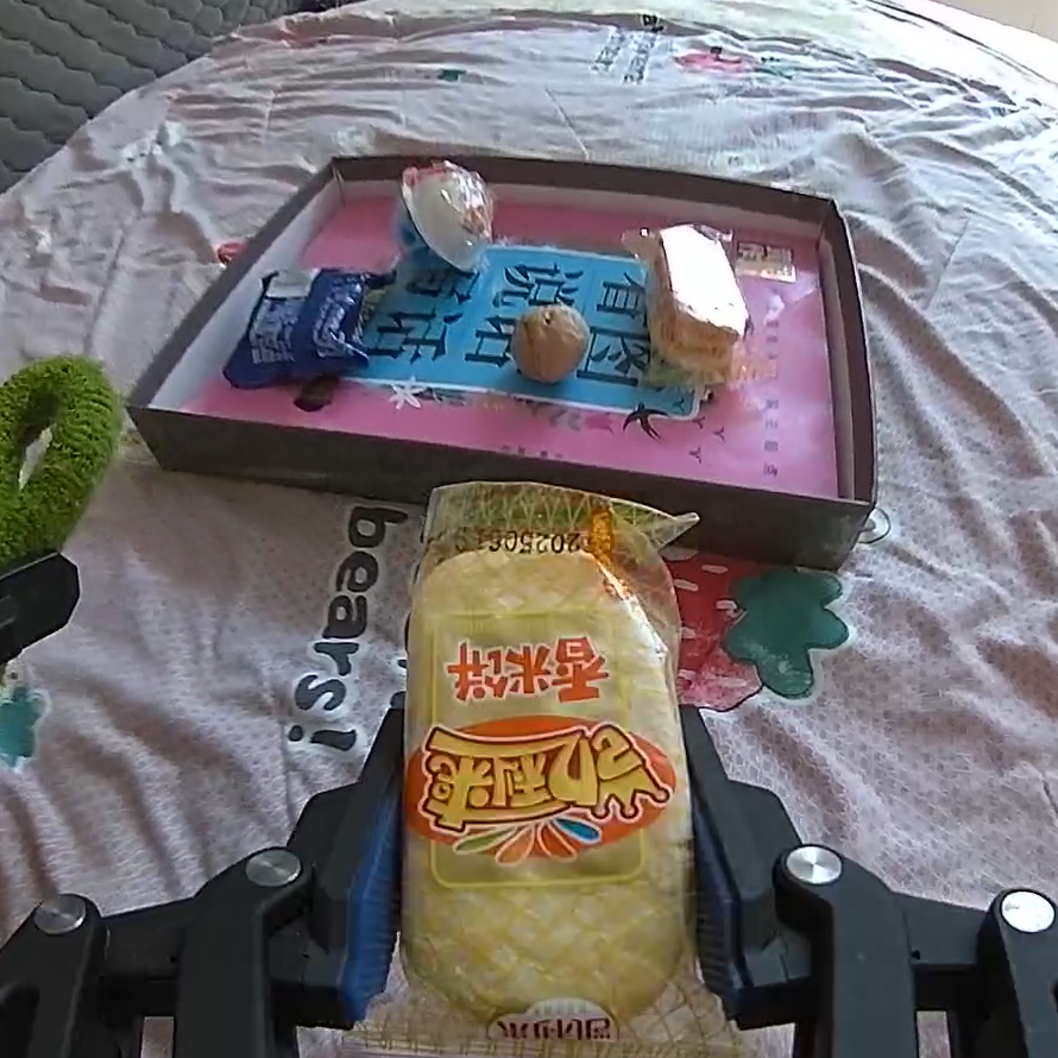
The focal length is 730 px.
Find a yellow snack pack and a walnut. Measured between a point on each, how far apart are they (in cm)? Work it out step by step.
Yellow snack pack: pixel (542, 795), depth ~ 9.2 cm
Walnut: pixel (549, 339), depth ~ 29.1 cm
Difference across the image ~ 11.5 cm
Depth difference = 29.1 - 9.2 = 19.9 cm
Total distance = sqrt(difference across the image**2 + depth difference**2) = sqrt(11.5**2 + 19.9**2) = 23.0 cm
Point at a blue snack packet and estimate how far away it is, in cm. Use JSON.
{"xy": [304, 322], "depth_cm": 31.1}
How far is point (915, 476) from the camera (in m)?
0.280
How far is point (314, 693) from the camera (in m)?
0.227
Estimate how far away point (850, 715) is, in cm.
21.6
